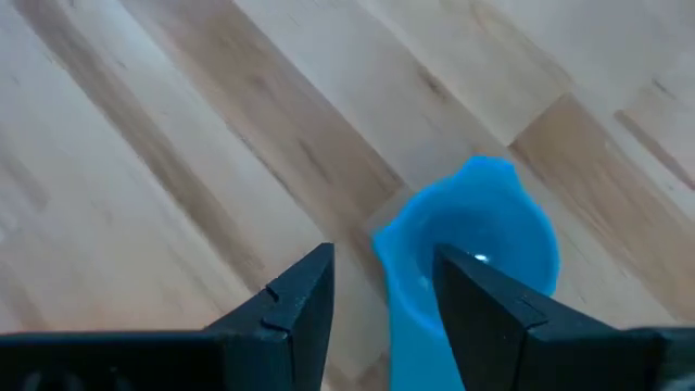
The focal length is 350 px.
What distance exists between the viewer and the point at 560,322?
0.198ft

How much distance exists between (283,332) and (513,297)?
0.046 metres

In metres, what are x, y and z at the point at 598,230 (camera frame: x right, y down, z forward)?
(0.108, 0.015, 0.154)

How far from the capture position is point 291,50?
0.568 ft

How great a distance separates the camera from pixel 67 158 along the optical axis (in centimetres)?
17.9

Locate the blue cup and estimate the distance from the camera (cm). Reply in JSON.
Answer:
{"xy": [477, 244], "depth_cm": 14.3}

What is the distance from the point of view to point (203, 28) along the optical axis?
178 mm

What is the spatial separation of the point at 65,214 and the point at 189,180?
68 millimetres

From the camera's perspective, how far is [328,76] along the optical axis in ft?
0.559

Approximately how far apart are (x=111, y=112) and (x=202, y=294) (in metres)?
0.105

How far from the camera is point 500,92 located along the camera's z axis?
16.3 cm

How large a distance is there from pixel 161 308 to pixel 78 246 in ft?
0.178

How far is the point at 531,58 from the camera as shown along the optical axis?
0.163 metres

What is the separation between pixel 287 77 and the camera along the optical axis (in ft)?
0.565

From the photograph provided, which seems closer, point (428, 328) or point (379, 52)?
point (428, 328)

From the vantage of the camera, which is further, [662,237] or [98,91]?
[98,91]

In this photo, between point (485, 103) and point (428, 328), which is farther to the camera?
point (485, 103)

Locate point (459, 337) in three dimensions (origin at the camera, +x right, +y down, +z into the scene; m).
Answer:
(0.026, 0.034, 0.085)
